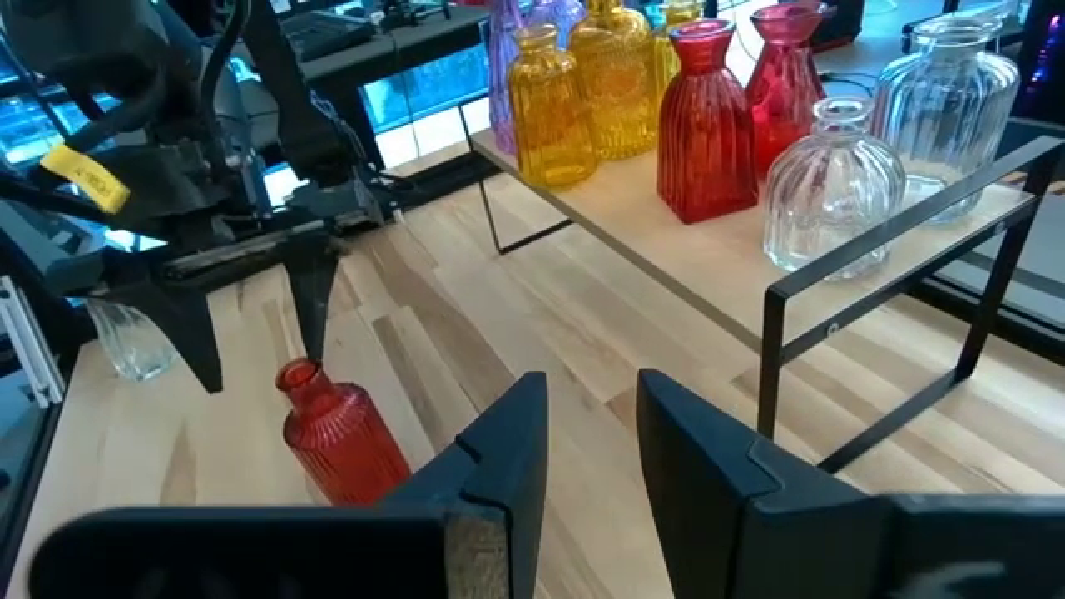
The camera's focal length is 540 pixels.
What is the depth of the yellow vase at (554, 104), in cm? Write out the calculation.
Actual span ≈ 5.3 cm
Edge pixels: (513, 113), (583, 99)
Span in the image = √((583 − 513)² + (113 − 99)²) = 71 px
Depth = focal length × actual span ÷ span in the image = 540 × 5.3 ÷ 71 = 40.3 cm
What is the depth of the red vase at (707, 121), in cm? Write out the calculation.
Actual span ≈ 5.4 cm
Edge pixels: (659, 121), (751, 121)
Span in the image = 751 − 659 = 92 px
Depth = focal length × actual span ÷ span in the image = 540 × 5.4 ÷ 92 = 31.7 cm
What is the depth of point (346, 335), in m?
0.575
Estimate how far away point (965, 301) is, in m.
0.428
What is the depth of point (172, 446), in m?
0.492
